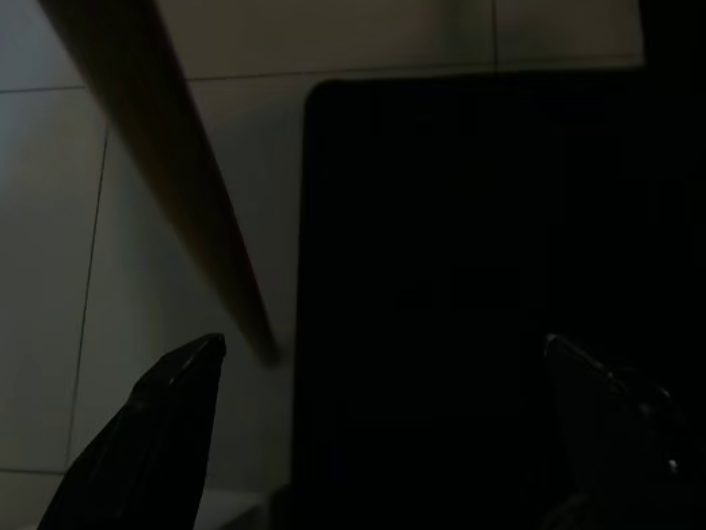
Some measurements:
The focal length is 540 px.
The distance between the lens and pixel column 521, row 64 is 82 centimeters.
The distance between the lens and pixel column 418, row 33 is 84 centimeters.
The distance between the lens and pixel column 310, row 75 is 84 centimeters.
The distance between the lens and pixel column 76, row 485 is 7 centimeters.
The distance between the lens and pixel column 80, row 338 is 76 centimeters.
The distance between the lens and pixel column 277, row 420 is 68 centimeters.
